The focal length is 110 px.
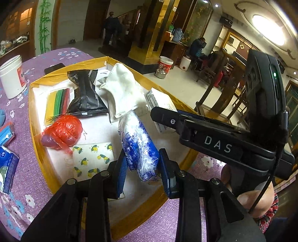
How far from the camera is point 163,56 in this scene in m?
2.181

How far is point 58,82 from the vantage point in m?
0.216

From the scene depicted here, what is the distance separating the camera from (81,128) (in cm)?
15.4

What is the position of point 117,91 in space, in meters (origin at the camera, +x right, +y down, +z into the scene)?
(-0.044, -0.052, 0.187)

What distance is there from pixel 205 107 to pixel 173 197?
98.2 centimetres

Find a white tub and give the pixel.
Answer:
(12,76)

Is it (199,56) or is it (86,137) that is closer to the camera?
(86,137)

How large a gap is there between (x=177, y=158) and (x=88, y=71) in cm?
24.3

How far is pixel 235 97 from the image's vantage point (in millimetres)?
2864

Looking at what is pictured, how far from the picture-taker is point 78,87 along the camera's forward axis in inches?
7.17

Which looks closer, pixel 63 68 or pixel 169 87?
pixel 63 68

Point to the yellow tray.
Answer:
(37, 141)

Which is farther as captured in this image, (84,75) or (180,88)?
(180,88)

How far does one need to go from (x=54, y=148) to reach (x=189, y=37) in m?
3.818

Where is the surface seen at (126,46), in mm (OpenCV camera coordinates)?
(-406, -1877, 2401)

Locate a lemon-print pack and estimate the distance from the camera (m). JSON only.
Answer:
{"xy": [92, 158], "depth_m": 0.120}

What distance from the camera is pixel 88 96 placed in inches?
6.92

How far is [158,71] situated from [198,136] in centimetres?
222.2

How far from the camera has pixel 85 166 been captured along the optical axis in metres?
0.114

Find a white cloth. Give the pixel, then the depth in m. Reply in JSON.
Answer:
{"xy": [122, 89], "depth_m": 0.187}

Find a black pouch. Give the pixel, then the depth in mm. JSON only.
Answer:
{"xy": [85, 97], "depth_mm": 173}

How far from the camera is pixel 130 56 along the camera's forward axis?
6.443 feet

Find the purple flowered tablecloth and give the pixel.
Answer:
(20, 195)
